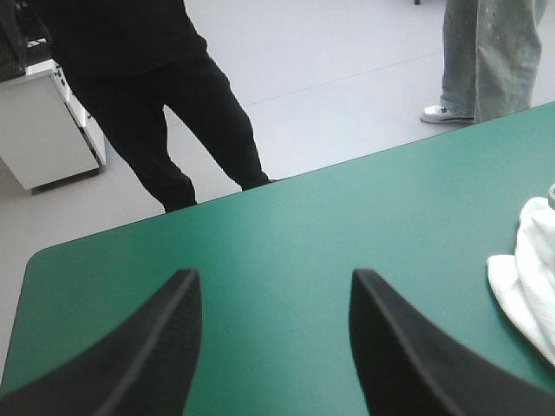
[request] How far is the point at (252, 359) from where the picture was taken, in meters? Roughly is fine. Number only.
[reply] 0.57
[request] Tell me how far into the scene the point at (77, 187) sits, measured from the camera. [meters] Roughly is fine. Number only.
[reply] 2.31
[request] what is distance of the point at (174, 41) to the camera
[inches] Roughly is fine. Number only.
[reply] 45
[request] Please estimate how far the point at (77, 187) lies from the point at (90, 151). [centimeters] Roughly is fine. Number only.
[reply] 22
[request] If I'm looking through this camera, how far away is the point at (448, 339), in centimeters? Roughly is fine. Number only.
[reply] 8
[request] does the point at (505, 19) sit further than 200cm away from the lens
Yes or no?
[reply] no
